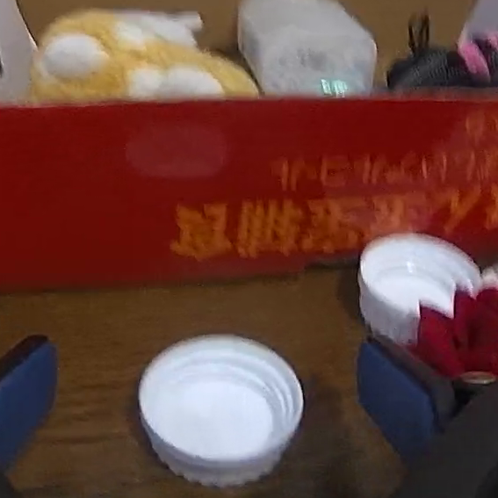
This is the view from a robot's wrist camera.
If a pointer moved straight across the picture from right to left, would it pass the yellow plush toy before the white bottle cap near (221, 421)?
no
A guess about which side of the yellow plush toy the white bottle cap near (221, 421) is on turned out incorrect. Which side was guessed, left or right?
left
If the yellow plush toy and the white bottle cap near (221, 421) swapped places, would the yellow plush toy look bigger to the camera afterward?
yes
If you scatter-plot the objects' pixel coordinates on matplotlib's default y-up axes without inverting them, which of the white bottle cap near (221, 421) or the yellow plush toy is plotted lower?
the yellow plush toy
